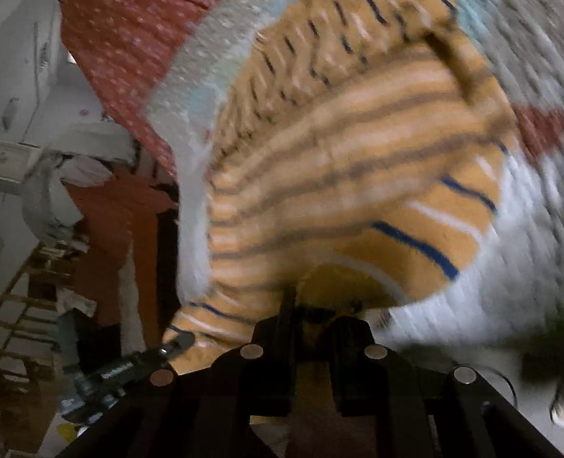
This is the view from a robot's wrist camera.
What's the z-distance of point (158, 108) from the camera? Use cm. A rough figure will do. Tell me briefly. In camera coordinates, point (158, 108) has a depth of 64 cm.
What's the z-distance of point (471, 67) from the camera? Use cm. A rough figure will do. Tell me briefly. In camera coordinates, point (471, 67) has a depth of 14 cm.
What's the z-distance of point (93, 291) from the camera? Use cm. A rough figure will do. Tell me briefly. In camera coordinates, point (93, 291) has a depth of 197 cm.
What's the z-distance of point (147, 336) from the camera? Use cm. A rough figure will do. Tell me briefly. In camera coordinates, point (147, 336) has a depth of 139 cm.
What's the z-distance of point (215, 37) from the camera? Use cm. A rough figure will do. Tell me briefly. In camera coordinates, point (215, 37) has a depth of 46 cm.
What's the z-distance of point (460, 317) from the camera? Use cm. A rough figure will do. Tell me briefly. In camera coordinates, point (460, 317) has a depth of 16 cm.
